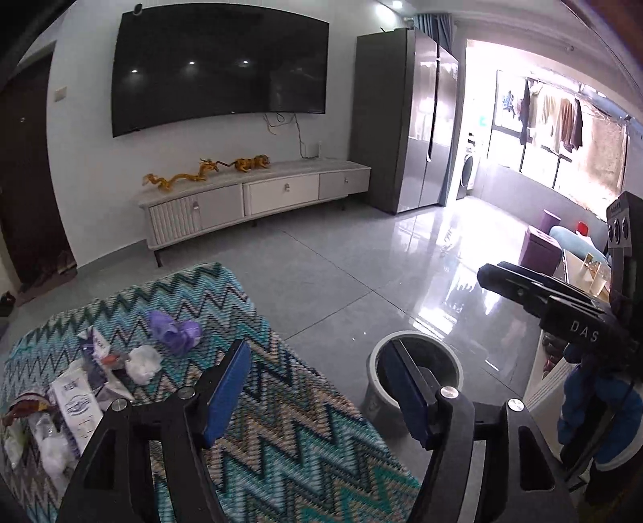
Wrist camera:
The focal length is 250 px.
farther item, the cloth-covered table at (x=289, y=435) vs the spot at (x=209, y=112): the spot at (x=209, y=112)
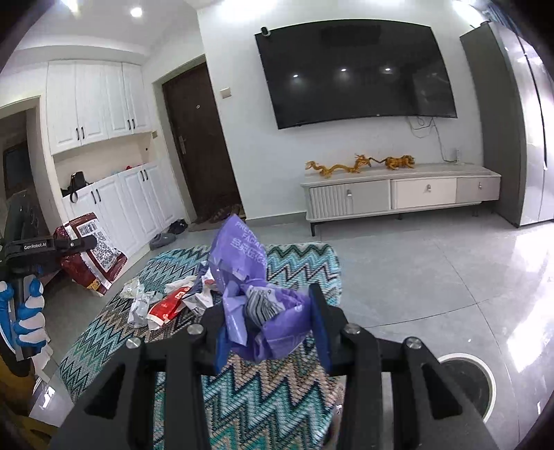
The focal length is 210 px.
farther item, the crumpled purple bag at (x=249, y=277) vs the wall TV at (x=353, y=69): the wall TV
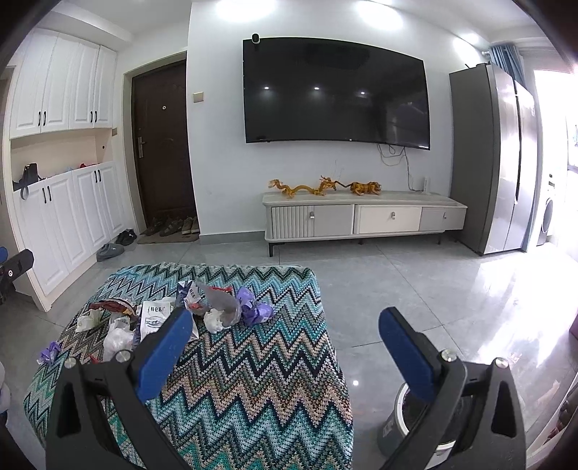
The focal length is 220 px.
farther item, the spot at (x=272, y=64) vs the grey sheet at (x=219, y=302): the spot at (x=272, y=64)
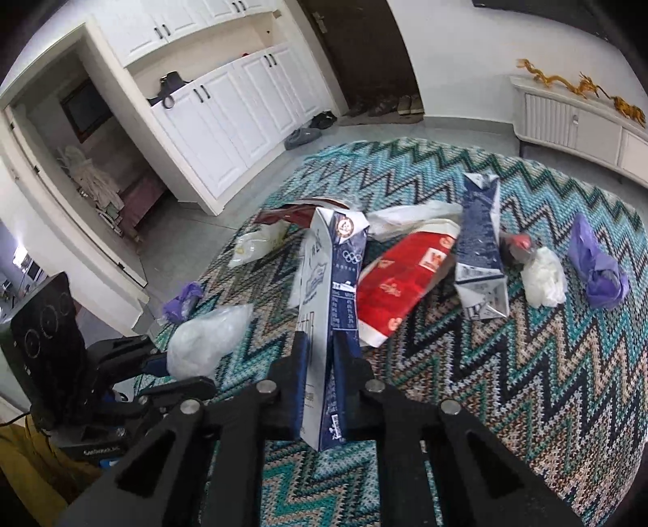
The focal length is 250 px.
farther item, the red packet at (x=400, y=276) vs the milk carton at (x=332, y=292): the red packet
